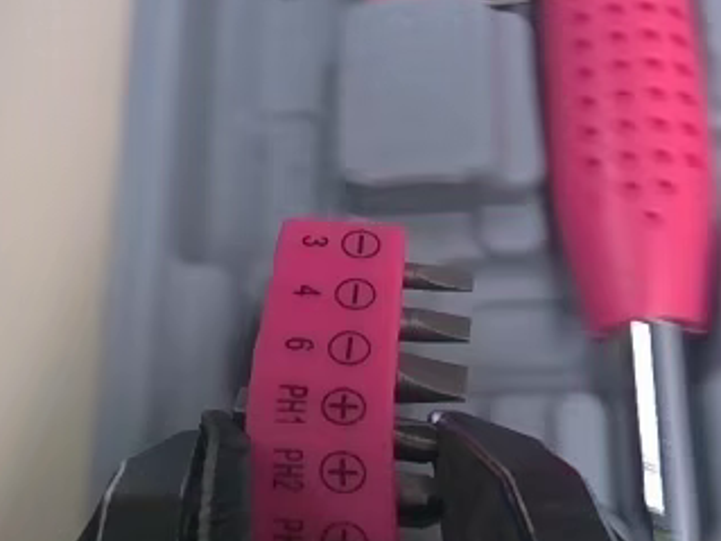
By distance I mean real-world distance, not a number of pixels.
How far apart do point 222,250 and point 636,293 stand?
0.054 metres

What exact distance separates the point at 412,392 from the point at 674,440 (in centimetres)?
3.1

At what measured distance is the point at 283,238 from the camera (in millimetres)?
106

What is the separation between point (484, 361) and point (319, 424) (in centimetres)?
3.0

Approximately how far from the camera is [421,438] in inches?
3.74

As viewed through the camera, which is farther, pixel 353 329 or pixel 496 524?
pixel 353 329

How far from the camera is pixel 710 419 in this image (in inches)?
4.07

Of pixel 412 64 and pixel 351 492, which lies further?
pixel 412 64

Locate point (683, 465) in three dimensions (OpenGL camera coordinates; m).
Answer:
(0.037, -0.022, -0.103)

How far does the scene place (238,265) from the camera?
122 mm

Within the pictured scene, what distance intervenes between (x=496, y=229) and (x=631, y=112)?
22 millimetres

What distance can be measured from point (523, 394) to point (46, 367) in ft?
0.224

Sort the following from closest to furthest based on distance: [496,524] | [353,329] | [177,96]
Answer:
[496,524]
[353,329]
[177,96]

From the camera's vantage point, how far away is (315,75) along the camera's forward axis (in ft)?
0.439

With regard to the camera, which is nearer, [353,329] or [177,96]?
[353,329]

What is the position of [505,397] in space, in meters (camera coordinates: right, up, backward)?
(0.018, -0.016, -0.113)

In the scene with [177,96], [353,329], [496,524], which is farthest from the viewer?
[177,96]

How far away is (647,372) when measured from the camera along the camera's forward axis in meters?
0.107

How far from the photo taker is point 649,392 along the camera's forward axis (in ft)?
0.350

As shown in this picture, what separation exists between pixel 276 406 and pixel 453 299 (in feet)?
0.127

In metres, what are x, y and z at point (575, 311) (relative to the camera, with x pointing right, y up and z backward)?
(0.027, -0.005, -0.116)

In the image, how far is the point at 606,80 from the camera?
0.118m

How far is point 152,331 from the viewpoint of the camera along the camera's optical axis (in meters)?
0.114
